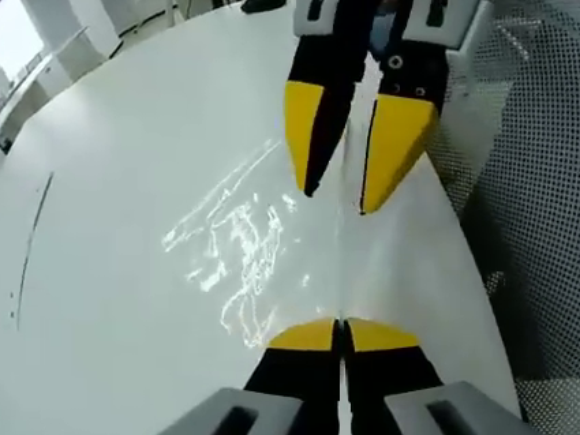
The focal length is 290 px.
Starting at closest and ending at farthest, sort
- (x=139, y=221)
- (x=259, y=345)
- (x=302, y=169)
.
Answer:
(x=302, y=169) < (x=259, y=345) < (x=139, y=221)

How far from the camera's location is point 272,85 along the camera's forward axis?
328 millimetres

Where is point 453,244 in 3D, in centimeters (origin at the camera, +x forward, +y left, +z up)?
(18.5, -11.7, -2.3)

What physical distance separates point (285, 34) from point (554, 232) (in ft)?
1.463

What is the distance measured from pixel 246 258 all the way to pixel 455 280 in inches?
6.15

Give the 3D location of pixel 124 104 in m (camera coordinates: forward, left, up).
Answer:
(0.431, 0.307, 0.189)

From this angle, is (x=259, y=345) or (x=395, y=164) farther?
(x=259, y=345)

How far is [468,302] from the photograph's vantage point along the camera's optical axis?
163 mm

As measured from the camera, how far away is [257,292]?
21.0 cm

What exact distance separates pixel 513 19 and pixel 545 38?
34 millimetres

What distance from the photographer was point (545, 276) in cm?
14.3

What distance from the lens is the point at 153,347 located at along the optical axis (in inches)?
8.22

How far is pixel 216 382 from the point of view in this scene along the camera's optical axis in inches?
7.25

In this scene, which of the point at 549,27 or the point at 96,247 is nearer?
the point at 549,27

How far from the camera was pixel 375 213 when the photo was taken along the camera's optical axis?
0.214m

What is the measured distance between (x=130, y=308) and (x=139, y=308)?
1.3 cm

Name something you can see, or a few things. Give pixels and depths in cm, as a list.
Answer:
- zip bag [240,251]: 23.0 cm
- table [111,265]: 26.1 cm

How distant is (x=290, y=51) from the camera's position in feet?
1.191
